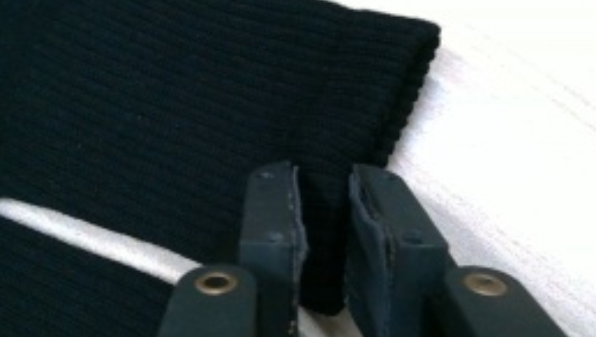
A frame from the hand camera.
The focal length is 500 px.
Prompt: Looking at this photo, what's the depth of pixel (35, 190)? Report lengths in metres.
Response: Pixel (35, 190) sits about 0.119 metres away.

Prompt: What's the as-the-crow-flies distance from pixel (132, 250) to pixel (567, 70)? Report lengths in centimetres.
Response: roughly 11.1 centimetres

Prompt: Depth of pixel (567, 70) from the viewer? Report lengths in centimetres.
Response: The camera is 12.4 centimetres from pixel (567, 70).

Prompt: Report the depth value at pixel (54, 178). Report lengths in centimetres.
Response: That's 11.8 centimetres.

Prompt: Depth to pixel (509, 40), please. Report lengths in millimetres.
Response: 128 millimetres or so.

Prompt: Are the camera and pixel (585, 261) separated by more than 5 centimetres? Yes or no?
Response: Yes.

